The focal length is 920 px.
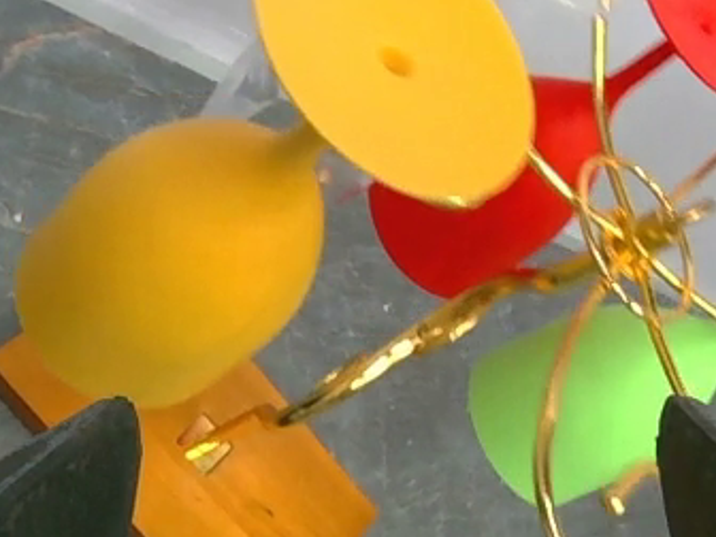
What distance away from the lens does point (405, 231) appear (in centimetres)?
42.3

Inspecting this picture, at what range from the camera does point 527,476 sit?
0.410 meters

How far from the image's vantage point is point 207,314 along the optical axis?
0.265 m

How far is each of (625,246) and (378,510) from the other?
1.133 ft

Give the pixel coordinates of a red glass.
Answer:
(467,239)

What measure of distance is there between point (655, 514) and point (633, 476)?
15.08 inches

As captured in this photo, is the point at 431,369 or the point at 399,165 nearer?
the point at 399,165

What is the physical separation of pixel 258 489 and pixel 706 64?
331 millimetres

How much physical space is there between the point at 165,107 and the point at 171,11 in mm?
72

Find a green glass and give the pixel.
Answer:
[595, 399]

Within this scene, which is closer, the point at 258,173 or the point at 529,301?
the point at 258,173

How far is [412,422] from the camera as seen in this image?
628 mm

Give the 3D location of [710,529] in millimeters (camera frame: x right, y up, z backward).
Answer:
(47, -35, -119)

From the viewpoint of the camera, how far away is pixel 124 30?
2.016 ft

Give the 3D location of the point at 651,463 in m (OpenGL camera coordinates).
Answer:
(0.130, -0.086, -0.396)

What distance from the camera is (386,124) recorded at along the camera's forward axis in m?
0.199

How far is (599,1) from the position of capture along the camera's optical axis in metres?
0.284

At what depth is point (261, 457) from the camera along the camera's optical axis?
0.525 m

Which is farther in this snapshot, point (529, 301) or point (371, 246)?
point (529, 301)

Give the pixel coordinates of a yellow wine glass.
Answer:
[171,261]
